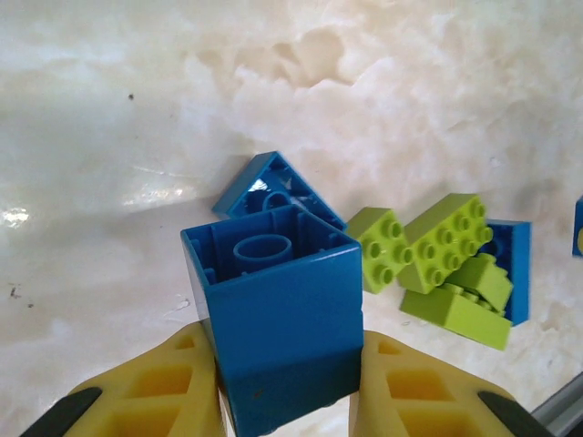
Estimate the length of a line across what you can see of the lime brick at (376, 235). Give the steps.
True size ~ 3.9 cm
Endpoints: (367, 208), (391, 280)
Apparent size = sqrt((391 - 367)**2 + (280 - 208)**2) = 76 px
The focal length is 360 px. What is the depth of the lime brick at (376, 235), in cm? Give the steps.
Depth = focal length * true size / apparent size = 360 * 3.9 / 76 = 18.5 cm
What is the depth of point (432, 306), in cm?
19.7
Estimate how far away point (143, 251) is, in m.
0.139
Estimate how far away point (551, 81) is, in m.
0.281
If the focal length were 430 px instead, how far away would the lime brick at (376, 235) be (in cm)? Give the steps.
Depth = focal length * true size / apparent size = 430 * 3.9 / 76 = 22.1 cm
